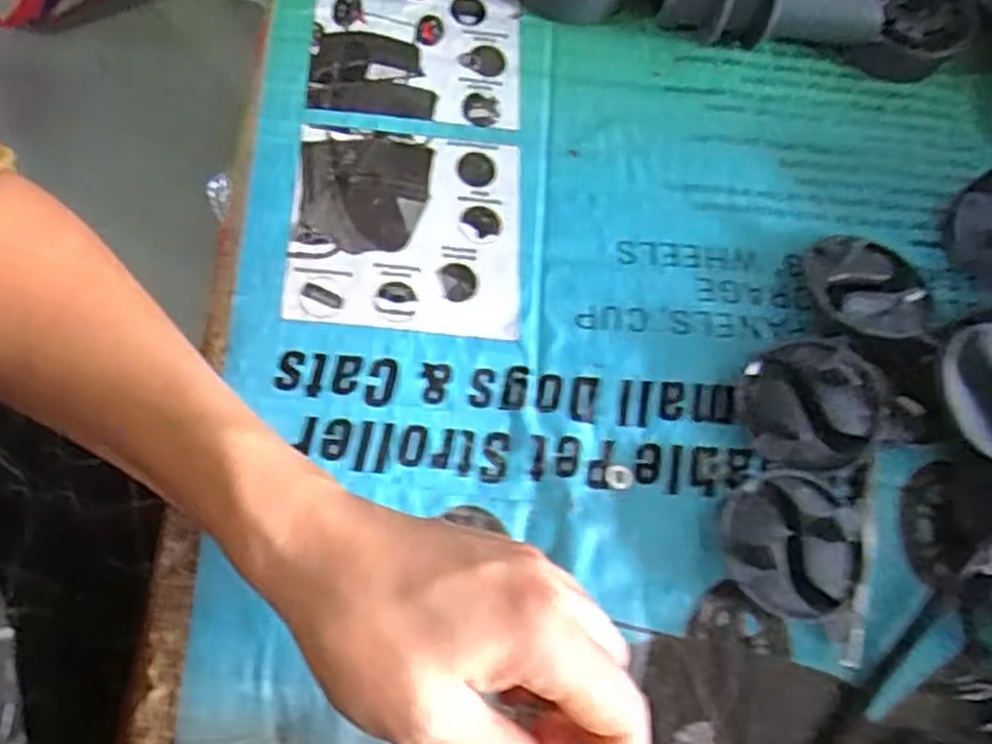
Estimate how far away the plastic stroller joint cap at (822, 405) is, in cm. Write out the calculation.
Edges: (736, 404), (887, 404)
Actual span ≈ 6.4 cm
Span in pixels = 887 − 736 = 151 px
Focal length ≈ 790 px
Depth = focal length × actual span ÷ span in pixels = 790 × 6.4 ÷ 151 = 33.5 cm
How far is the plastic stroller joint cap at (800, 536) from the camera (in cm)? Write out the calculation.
Edges: (790, 471), (791, 620)
Actual span ≈ 6.0 cm
Span in pixels = √((791 − 790)² + (620 − 471)²) = 149 px
Depth = focal length × actual span ÷ span in pixels = 790 × 6.0 ÷ 149 = 31.8 cm
